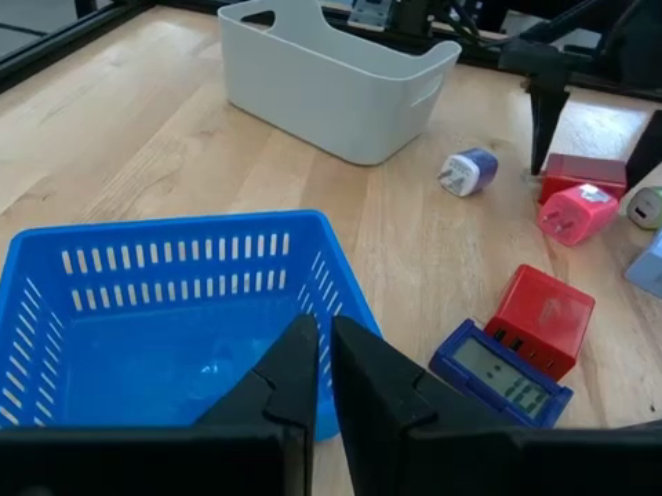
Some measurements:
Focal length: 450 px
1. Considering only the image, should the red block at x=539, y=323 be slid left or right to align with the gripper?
left
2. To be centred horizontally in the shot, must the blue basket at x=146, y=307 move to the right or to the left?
right
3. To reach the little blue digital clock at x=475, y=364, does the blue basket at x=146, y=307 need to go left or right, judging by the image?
right
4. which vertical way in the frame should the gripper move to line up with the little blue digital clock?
down
